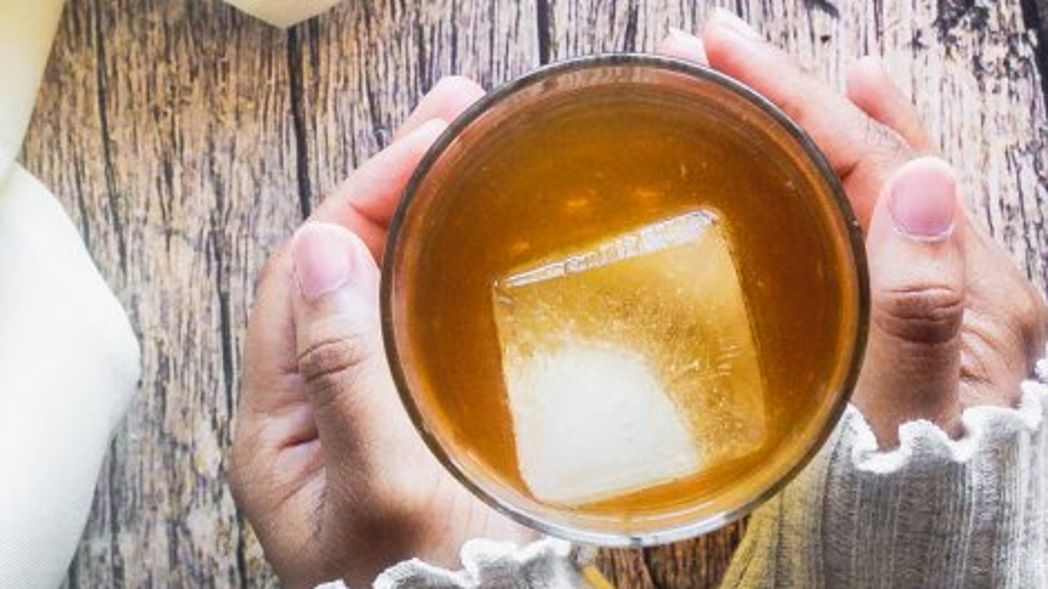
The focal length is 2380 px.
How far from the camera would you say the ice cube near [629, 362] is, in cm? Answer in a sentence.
I'd estimate 42.5cm.
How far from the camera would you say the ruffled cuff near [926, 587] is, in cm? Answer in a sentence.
I'd estimate 45.1cm.
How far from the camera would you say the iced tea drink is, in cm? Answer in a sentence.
I'd estimate 42.7cm.
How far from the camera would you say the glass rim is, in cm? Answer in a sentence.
I'd estimate 42.1cm.
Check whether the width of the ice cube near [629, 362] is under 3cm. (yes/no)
No.
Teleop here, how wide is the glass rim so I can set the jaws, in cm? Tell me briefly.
Just about 8.6cm.
